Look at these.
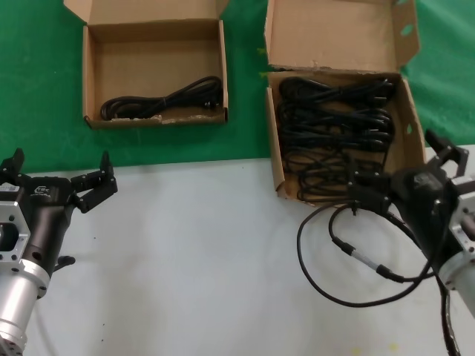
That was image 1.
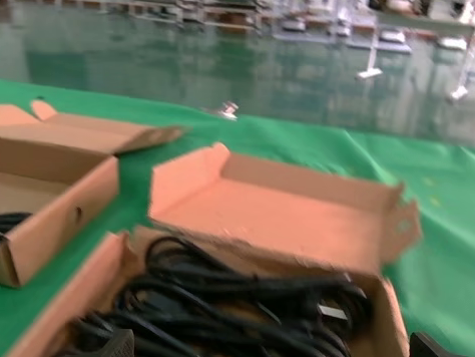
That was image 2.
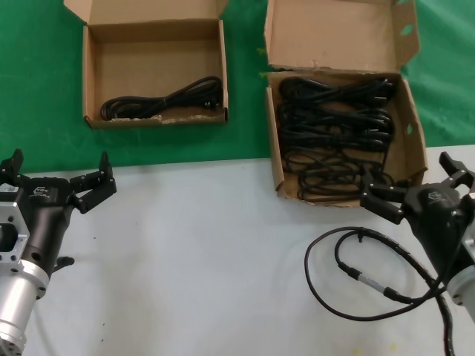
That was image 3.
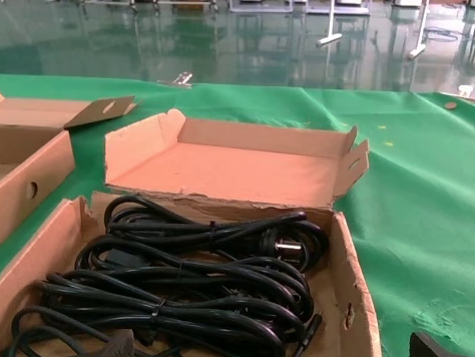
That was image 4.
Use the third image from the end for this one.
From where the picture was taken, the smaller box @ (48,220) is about 15 in away.
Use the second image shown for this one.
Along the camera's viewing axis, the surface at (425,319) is 13 in out.
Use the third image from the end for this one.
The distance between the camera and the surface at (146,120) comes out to 28 in.
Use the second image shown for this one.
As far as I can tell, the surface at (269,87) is 130 in from the camera.
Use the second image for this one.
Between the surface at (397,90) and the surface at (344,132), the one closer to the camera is the surface at (344,132).
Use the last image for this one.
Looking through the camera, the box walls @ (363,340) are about 9 in away.
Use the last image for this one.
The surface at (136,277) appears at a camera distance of 12 in.
